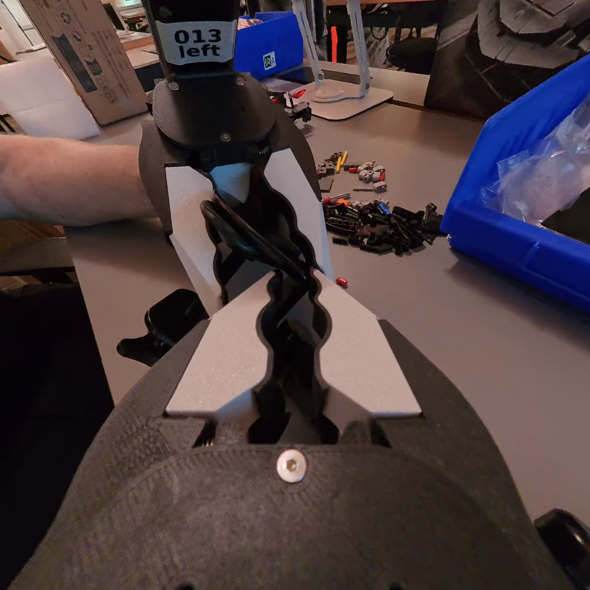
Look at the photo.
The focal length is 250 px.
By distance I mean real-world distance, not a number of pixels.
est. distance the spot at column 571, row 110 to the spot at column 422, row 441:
0.385 m
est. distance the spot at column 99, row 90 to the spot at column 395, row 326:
0.780 m
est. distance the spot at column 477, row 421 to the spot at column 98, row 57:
0.833 m
